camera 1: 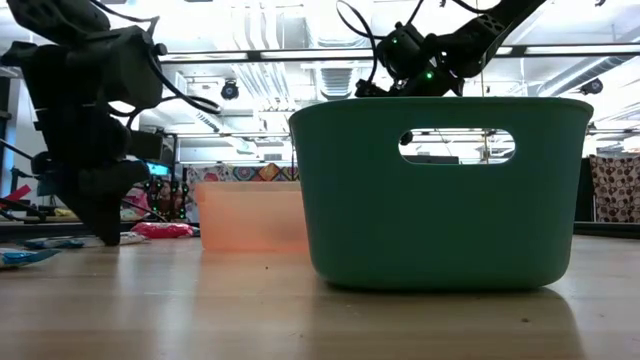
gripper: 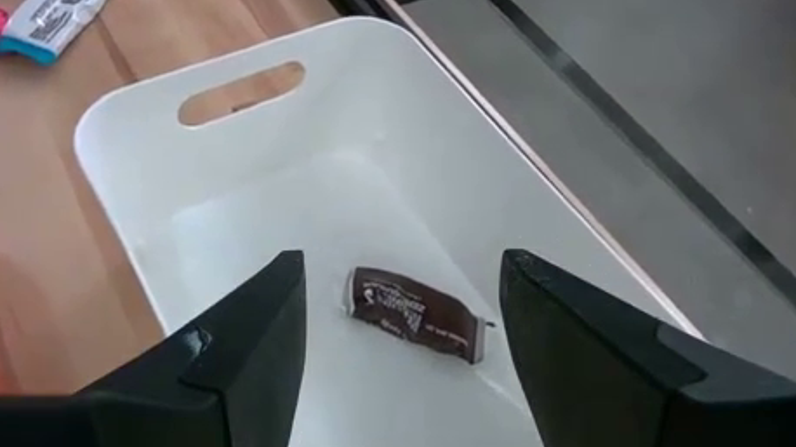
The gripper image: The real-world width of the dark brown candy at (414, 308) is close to 0.9 inches.
